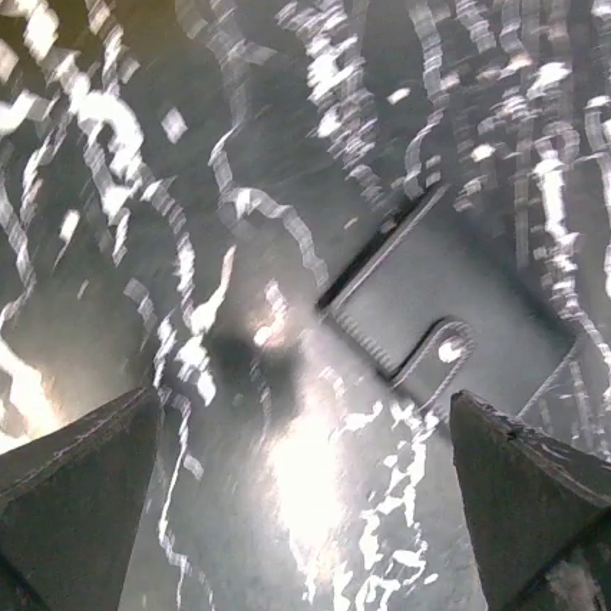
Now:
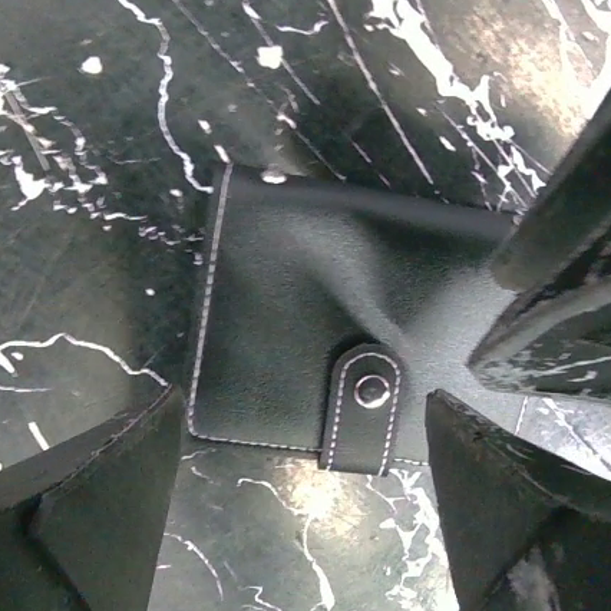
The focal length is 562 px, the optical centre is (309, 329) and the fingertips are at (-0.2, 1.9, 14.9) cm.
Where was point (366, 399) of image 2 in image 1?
[444, 354]
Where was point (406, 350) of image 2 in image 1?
[480, 335]
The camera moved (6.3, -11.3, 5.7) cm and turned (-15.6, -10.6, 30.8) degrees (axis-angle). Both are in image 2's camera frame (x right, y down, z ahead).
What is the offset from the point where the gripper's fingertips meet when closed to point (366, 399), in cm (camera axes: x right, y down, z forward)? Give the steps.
Match in image 1: (444, 354)
Lens distortion: small
Corrected for the turn = (444, 354) rotated by (15.6, 10.6, -30.8) degrees = (514, 91)
Disparity in y = 91 − 399 = -308 px
Pixels from centre = 91 − 329 = -238 px
Depth = (focal length × move down − pixels from centre × move ahead) / disparity = (562 × (-11.3) − (-238) × 5.7) / (-308) = (-6350.6 − (-1356.6)) / (-308) = -4994 / (-308) = 16.2 cm
Right of the camera = (x − centre x) × depth / focal length = (366 − 309) × 16.2 / 562 = 1.6 cm
Down from the camera = (y − centre y) × depth / focal length = (399 − 329) × 16.2 / 562 = 2.0 cm
From the fingertips = (right, down, depth) − fingertips = (1.6, 2.0, 16.2) − (-0.2, 1.9, 14.9) = (1.8, 0.1, 1.3) cm
Between the fingers? maybe
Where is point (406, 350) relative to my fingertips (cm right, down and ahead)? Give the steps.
Match in image 1: (480, 335)
Lens distortion: small
Corrected for the turn = (480, 335) rotated by (15.6, 10.6, -30.8) degrees = (543, 47)
Disparity in y = 47 − 350 = -303 px
Pixels from centre = 47 − 329 = -282 px
Depth = (focal length × move down − pixels from centre × move ahead) / disparity = (562 × (-11.3) − (-282) × 5.7) / (-303) = (-6350.6 − (-1607.4)) / (-303) = -4743.2 / (-303) = 15.7 cm
Right of the camera = (x − centre x) × depth / focal length = (406 − 309) × 15.7 / 562 = 2.7 cm
Down from the camera = (y − centre y) × depth / focal length = (350 − 329) × 15.7 / 562 = 0.6 cm
From the fingertips = (right, down, depth) − fingertips = (2.7, 0.6, 15.7) − (-0.2, 1.9, 14.9) = (2.9, -1.3, 0.8) cm
Between the fingers? maybe
